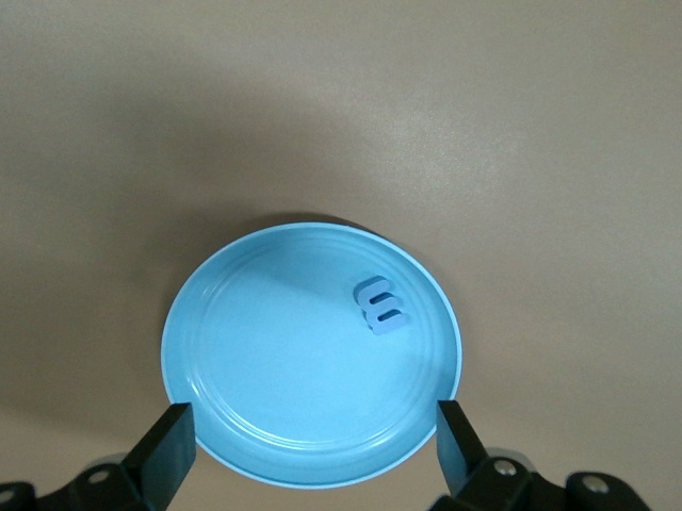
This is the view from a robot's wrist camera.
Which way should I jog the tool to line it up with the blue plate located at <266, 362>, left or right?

The answer is left.

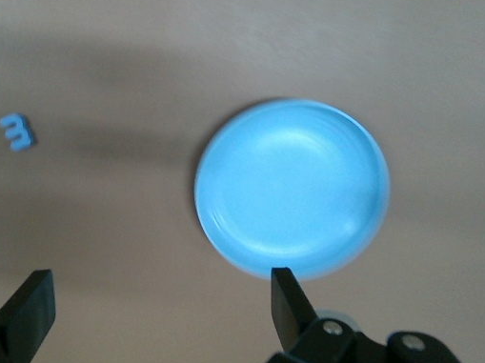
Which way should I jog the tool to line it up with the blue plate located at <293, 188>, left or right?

The answer is right.

